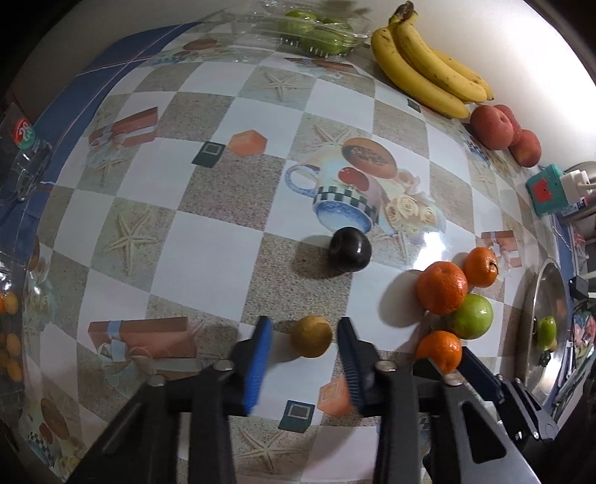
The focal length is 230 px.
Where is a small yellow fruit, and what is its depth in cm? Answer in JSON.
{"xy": [311, 337], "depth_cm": 12.3}
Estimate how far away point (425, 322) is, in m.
0.16
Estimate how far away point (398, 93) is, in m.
0.21
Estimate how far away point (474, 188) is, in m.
0.20
